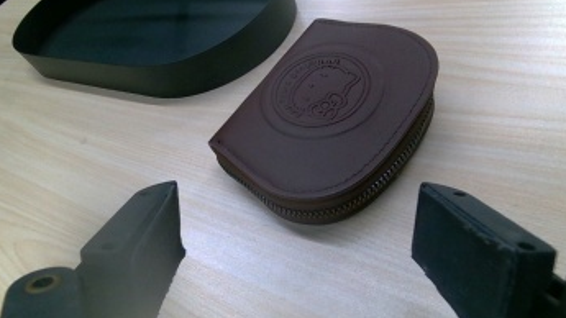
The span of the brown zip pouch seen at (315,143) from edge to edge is 11.0 centimetres.
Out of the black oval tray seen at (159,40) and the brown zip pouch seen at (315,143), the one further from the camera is the black oval tray.
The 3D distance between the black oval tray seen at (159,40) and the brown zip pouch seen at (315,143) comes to 21.6 centimetres.
